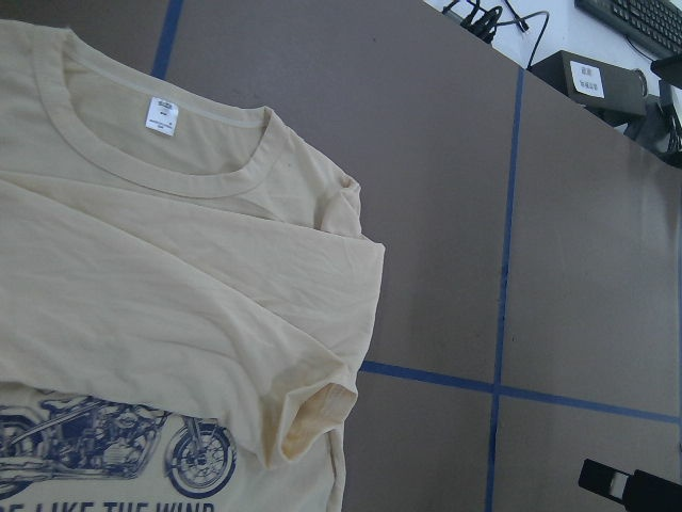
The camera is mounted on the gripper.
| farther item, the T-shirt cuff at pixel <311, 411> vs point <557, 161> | point <557, 161> |
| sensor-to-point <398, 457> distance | 45cm |
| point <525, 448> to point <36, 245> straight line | 51cm |
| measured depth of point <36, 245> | 32cm |
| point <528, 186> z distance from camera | 61cm |
